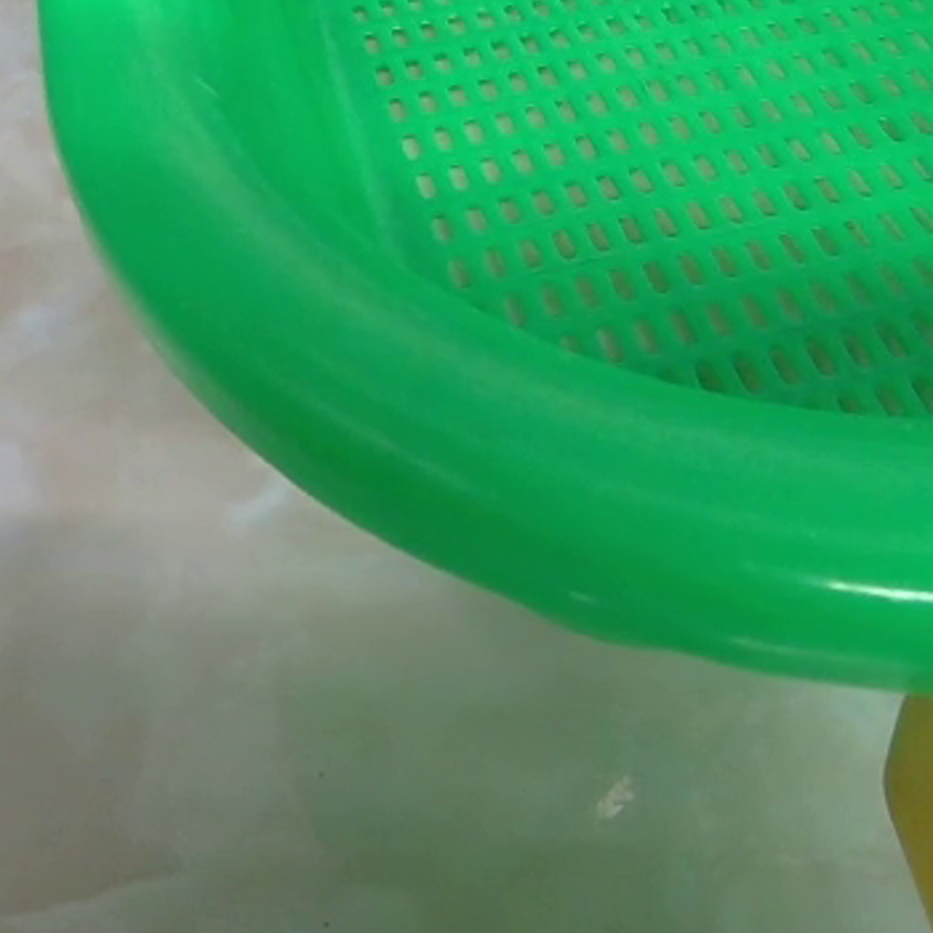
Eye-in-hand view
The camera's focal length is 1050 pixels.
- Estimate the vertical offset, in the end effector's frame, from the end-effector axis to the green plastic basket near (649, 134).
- up 1.7 cm
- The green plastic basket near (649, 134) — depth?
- about 21.3 cm
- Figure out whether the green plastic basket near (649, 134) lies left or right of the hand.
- right
